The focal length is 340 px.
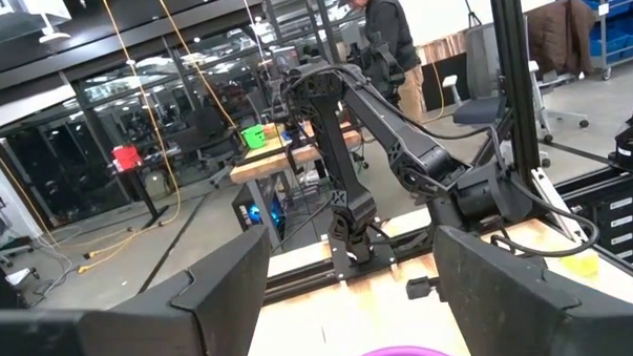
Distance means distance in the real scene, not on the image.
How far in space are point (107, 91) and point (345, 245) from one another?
461.9cm

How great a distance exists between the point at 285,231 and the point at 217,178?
98.23 inches

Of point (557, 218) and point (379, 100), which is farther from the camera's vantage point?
point (557, 218)

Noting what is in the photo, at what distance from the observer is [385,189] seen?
3.01 meters

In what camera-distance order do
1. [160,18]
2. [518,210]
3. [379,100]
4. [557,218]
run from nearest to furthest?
[518,210]
[379,100]
[557,218]
[160,18]

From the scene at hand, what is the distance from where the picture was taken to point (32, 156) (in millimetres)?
4456

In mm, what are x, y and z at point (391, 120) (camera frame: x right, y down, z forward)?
(109, -84, 496)

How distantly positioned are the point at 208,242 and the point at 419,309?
294.0cm

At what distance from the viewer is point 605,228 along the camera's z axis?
2.237 ft

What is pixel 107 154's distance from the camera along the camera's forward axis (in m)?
4.45

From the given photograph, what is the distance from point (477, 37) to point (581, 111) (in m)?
1.40

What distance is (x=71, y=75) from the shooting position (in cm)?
418.7

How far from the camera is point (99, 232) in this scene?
4.49m

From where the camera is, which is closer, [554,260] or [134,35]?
[554,260]

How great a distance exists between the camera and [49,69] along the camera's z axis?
13.454 ft

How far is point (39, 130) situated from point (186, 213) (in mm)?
2197

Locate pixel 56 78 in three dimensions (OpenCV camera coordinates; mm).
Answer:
(-3176, -1216, 4200)

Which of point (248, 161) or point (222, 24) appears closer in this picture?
point (248, 161)

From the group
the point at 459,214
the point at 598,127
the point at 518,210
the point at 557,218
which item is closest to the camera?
the point at 518,210

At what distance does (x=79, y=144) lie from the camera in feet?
14.66

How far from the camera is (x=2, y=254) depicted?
13.721 feet

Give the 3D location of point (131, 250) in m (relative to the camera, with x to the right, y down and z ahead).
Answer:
(-1.985, 0.780, 3.664)

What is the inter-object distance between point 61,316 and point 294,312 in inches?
26.21
